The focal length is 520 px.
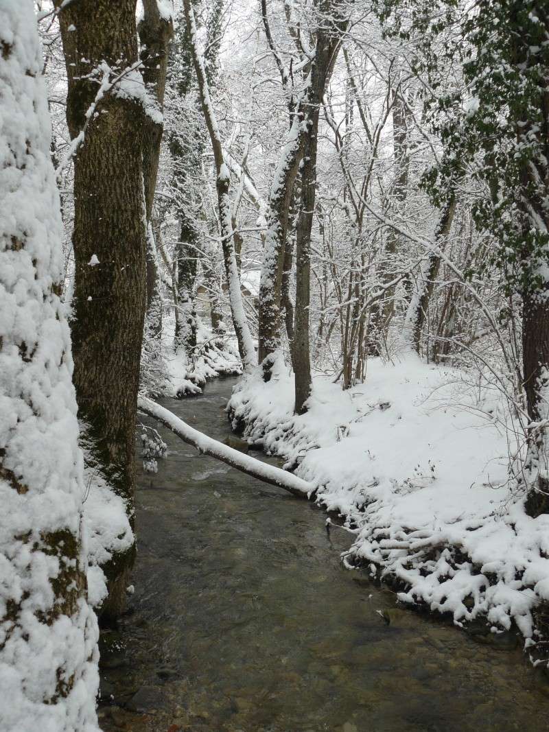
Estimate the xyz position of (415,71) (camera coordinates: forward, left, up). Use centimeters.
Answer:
(558, -151, 316)

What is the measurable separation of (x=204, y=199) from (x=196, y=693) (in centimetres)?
1773

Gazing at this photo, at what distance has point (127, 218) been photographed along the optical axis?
4.09m

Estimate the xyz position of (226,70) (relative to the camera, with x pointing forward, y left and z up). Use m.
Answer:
(16.34, 1.50, 9.27)

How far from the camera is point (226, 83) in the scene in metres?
16.1

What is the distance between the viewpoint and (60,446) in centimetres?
187

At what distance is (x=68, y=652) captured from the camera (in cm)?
178

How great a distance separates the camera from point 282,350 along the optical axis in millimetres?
12547

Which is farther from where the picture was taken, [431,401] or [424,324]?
[424,324]

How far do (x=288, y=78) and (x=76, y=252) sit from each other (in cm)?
1053

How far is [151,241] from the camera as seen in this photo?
10531 mm

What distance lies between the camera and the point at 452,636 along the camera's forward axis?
176 inches

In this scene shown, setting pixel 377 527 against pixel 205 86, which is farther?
pixel 205 86

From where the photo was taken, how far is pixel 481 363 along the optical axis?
27.4ft

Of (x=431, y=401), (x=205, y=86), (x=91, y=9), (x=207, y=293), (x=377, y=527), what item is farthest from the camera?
(x=207, y=293)

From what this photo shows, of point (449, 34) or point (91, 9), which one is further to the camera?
point (449, 34)

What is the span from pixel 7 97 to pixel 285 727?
384 centimetres

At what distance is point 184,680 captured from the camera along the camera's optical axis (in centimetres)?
384

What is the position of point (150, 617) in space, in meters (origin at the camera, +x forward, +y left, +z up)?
(4.56, 1.08, -2.20)

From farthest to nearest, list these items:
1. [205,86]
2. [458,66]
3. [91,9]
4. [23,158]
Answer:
[205,86] > [458,66] > [91,9] > [23,158]

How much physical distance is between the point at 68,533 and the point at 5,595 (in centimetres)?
32

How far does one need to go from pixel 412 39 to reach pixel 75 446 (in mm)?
8310

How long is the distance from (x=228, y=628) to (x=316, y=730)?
1290mm
